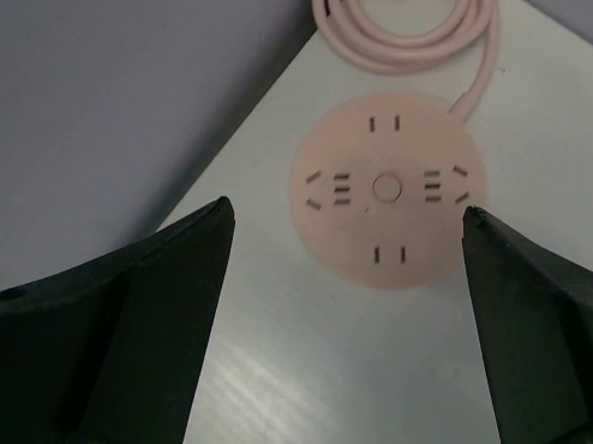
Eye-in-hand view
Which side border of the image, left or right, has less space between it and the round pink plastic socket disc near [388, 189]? Right.
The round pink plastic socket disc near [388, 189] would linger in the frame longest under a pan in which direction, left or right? Right.
